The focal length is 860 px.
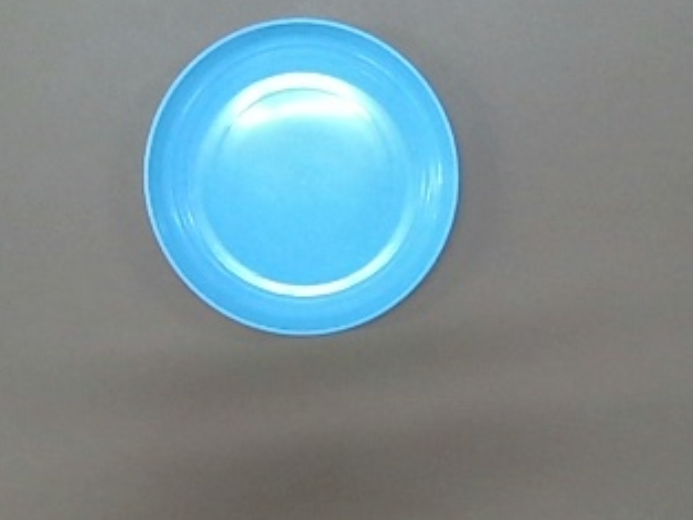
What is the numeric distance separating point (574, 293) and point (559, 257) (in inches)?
1.04

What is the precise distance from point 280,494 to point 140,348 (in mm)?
140

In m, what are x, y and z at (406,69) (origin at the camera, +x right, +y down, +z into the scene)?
(0.037, -0.117, 0.535)

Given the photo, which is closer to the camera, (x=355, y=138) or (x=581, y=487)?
(x=355, y=138)

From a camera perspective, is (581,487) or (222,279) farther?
(581,487)

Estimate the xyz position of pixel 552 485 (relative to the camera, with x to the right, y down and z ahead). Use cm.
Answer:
(14.4, 15.8, 59.3)

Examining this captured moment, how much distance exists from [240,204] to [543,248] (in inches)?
7.96

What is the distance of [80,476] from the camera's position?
23.14 inches

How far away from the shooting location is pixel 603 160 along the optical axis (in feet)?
1.86

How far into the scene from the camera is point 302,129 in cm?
55.4

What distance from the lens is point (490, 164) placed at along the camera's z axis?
0.57 metres

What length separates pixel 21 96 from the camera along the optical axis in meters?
0.56

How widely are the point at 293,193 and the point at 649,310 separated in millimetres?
252

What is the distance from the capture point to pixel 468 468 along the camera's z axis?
0.59m

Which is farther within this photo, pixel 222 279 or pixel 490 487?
pixel 490 487

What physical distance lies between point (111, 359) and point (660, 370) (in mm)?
374

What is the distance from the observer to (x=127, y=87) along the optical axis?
0.56m

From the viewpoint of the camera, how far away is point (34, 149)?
1.838 ft

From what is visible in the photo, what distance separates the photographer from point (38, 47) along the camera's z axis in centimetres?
55.3

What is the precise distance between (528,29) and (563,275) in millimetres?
161

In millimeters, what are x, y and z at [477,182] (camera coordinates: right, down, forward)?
(85, -50, 567)
